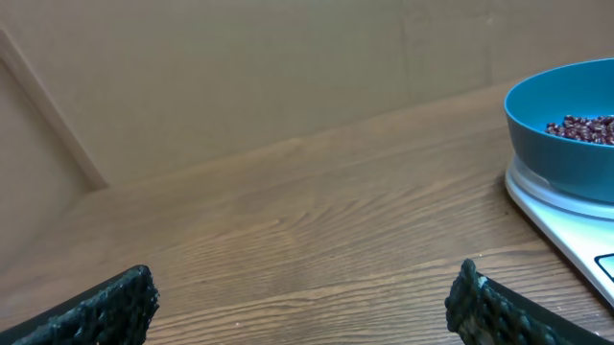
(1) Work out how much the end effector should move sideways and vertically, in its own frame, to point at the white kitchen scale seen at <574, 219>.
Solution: right: 22.1 cm, down: 7.5 cm
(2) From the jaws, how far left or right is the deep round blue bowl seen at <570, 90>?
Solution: right: 26.9 cm
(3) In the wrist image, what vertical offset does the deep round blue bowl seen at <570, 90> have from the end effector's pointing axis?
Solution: up: 1.0 cm
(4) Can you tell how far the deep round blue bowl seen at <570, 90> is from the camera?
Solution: ~31.6 cm
